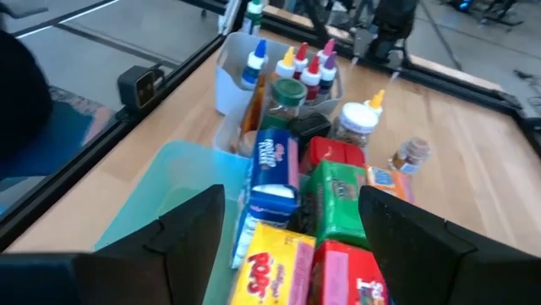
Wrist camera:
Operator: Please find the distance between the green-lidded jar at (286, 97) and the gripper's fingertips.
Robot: 23.0 centimeters in a straight line.
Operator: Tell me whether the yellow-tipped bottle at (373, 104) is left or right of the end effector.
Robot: Hmm, right.
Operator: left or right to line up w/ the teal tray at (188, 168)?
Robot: That's left.
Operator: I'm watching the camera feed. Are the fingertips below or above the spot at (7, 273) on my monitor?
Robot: In the frame, the fingertips are above the spot at (7, 273).
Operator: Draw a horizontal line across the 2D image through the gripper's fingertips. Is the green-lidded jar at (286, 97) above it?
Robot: Yes.
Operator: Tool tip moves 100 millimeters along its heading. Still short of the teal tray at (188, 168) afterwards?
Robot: yes
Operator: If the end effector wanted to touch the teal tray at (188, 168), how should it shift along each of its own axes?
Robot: Move the gripper 10.2 centimeters left, 7.3 centimeters down and 18.9 centimeters forward.
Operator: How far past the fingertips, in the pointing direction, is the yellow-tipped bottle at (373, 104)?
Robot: 27.5 centimeters along the approach axis.
